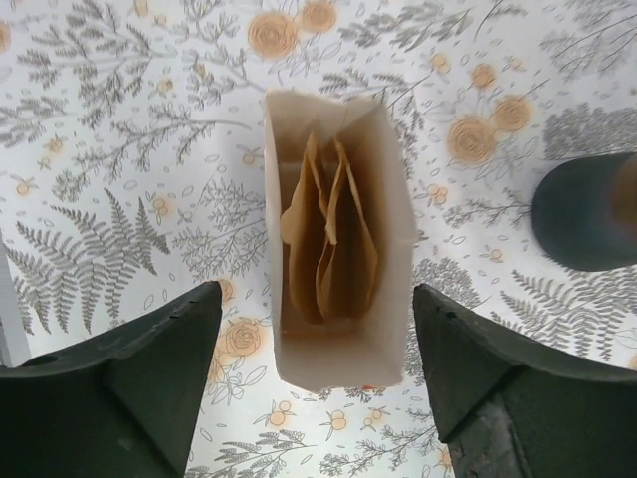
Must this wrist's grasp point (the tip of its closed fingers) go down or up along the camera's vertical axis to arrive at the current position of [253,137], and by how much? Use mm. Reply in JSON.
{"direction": "up", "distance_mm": 102}

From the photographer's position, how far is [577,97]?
1.044 feet

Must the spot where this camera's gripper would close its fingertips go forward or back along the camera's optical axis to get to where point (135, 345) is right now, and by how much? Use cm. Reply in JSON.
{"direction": "back", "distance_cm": 6.4}

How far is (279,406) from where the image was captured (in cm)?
29.9

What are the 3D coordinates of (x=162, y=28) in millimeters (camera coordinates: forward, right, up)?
(309, -126, 172)

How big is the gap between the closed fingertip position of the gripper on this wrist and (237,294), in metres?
0.166

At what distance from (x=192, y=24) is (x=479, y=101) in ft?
0.789

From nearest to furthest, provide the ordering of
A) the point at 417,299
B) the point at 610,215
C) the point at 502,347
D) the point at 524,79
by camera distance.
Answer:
the point at 502,347 < the point at 417,299 < the point at 610,215 < the point at 524,79

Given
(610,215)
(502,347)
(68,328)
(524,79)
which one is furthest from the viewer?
(524,79)

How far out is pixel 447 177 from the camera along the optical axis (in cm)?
31.1

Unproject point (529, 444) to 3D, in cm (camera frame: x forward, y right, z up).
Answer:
(6.8, 3.7, -3.6)

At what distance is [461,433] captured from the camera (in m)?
0.099

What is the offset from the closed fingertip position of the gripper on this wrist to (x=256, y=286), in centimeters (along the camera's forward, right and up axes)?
(15.3, -4.8, -1.5)

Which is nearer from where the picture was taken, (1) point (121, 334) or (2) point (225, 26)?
(1) point (121, 334)

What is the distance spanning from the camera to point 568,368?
2.76 inches

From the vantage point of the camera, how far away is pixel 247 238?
304 mm

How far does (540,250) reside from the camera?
1.021 ft

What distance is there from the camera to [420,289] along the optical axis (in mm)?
140

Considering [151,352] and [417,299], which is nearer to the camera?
[151,352]

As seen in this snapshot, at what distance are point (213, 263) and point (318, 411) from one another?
0.463 feet

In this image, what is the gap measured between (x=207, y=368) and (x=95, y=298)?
212mm

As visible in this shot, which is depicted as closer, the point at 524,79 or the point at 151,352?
the point at 151,352

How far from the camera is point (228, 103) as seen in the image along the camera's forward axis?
0.308m

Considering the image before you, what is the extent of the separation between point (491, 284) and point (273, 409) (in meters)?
0.198

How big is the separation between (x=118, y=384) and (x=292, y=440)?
25.6 centimetres

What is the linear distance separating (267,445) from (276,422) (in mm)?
19

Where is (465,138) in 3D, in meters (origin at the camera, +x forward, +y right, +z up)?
(0.313, 0.118, 0.084)
